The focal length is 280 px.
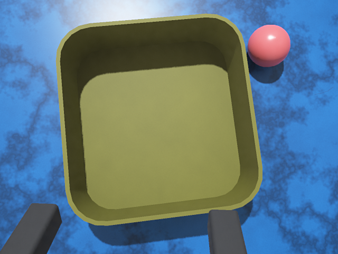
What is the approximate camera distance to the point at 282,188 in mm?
283

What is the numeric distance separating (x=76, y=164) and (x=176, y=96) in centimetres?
11.6

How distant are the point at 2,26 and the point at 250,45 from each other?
0.249 m

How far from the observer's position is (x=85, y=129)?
276mm

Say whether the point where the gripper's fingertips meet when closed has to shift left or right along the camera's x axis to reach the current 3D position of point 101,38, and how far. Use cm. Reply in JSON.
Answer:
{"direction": "left", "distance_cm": 4.5}

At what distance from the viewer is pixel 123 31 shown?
24.9 cm

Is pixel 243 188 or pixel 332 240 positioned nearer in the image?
pixel 243 188

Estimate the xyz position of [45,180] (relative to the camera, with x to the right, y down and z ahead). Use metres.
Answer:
(-0.119, 0.051, 0.272)

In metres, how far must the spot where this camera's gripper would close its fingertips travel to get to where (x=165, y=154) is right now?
0.146

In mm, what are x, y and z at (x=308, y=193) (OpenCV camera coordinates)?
(141, 67, 283)

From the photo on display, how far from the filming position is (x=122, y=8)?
294 mm

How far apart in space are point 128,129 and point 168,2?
0.140 meters

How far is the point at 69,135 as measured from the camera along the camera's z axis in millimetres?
237

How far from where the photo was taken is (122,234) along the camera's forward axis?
27.0 cm

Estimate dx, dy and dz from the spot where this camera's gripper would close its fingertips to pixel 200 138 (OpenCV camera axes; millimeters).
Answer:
(49, -30, 148)

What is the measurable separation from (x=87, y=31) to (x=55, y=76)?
69 mm

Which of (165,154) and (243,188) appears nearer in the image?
(243,188)

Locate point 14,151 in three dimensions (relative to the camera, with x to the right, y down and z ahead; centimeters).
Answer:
(-15.0, 2.3, 27.3)

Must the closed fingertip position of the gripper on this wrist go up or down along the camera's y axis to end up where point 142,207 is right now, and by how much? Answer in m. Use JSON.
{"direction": "down", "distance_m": 0.033}

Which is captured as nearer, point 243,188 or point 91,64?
point 243,188

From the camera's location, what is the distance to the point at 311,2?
305mm

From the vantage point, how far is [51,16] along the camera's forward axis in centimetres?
28.9

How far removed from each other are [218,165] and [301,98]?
113mm

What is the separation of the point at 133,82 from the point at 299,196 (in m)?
0.202

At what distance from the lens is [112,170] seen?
273 millimetres
